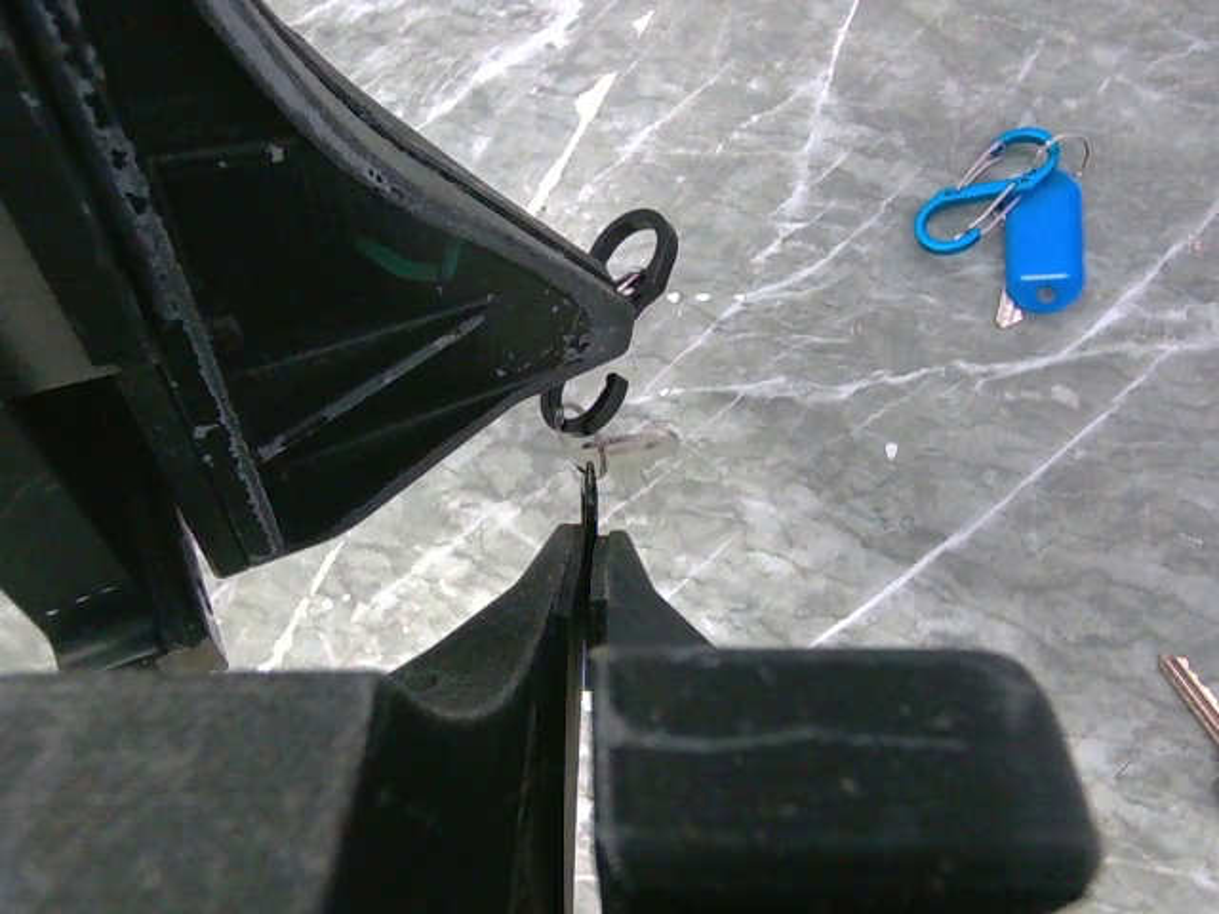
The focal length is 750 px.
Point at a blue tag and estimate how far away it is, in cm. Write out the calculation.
Location: (1042, 227)
Opposite edges: (1045, 181), (1045, 313)
Span in pixels = 313 - 181 = 132 px
Real span ≈ 4.3 cm
Depth = focal length * real span / span in pixels = 750 * 4.3 / 132 = 24.4 cm
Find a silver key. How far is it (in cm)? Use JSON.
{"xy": [1010, 315], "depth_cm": 24.0}
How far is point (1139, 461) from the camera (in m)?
0.224
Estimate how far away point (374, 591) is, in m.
0.285
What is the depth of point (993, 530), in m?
0.231
